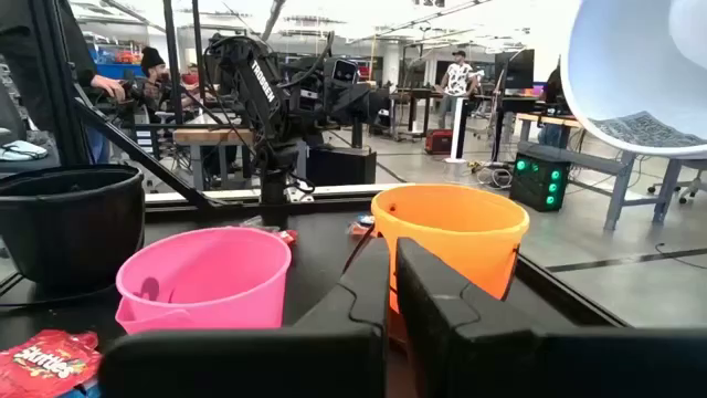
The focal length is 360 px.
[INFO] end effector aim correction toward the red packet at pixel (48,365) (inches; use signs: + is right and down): -10.9, 7.5
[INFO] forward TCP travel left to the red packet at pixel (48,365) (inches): 5.5
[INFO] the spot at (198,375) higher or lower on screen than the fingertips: lower
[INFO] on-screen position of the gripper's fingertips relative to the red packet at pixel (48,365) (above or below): above
